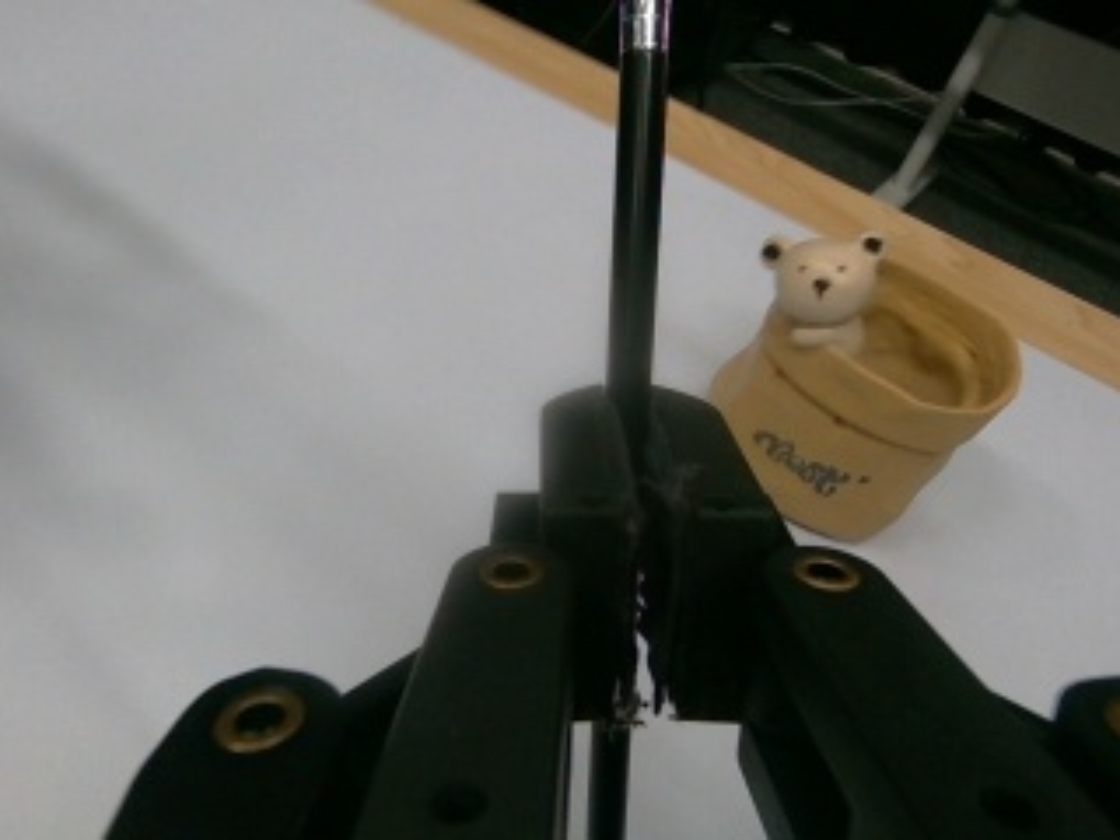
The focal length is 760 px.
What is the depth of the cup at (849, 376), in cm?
23.7
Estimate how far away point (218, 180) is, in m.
0.36
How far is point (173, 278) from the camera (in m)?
0.31
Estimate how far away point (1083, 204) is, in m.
1.76
